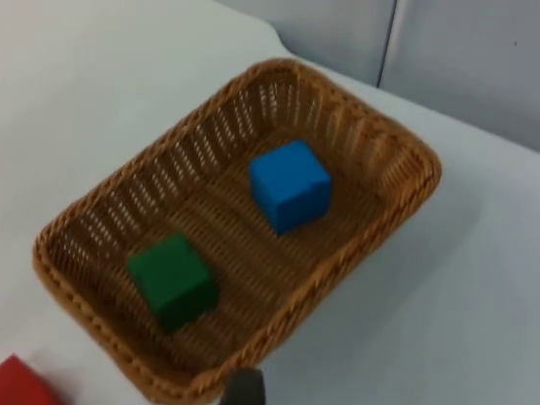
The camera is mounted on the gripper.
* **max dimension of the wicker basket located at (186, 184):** 29 centimetres
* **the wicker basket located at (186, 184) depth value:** 52 centimetres
